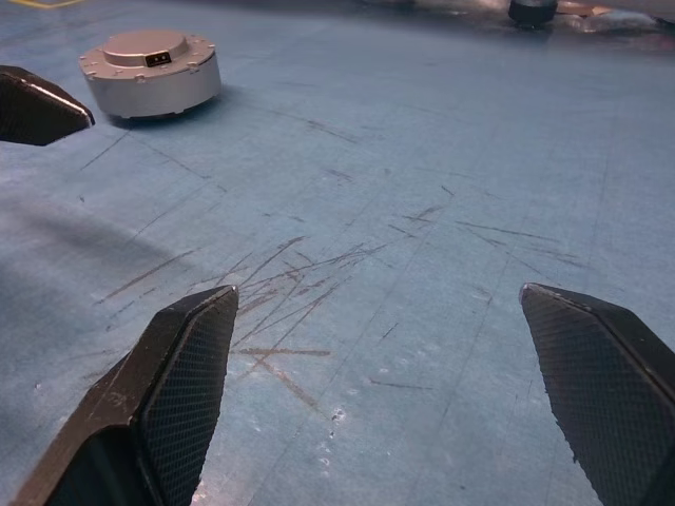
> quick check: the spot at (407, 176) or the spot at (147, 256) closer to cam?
The spot at (147, 256).
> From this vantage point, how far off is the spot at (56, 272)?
0.188 meters.
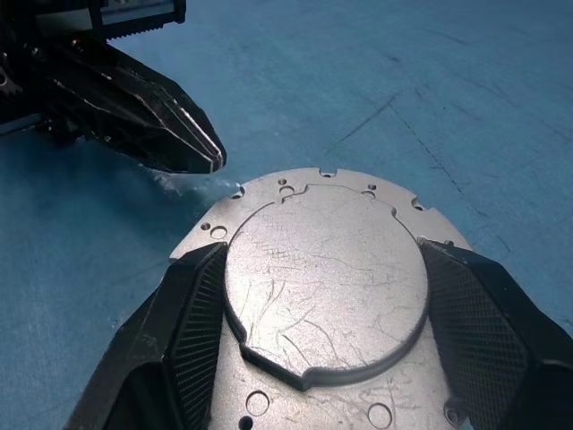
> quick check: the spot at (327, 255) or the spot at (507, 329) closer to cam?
The spot at (507, 329).
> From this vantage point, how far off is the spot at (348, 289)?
0.092 meters.
